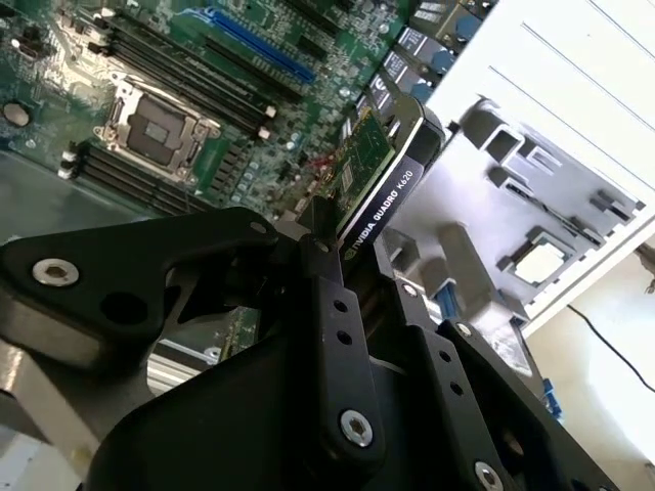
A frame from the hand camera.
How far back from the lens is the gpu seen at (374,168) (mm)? ~127 millimeters
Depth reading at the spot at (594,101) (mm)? ~378 millimeters
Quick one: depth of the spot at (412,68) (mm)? ~254 millimeters
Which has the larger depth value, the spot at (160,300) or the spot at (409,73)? the spot at (409,73)
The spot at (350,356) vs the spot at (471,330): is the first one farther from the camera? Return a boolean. false
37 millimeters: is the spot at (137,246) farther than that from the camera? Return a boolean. true
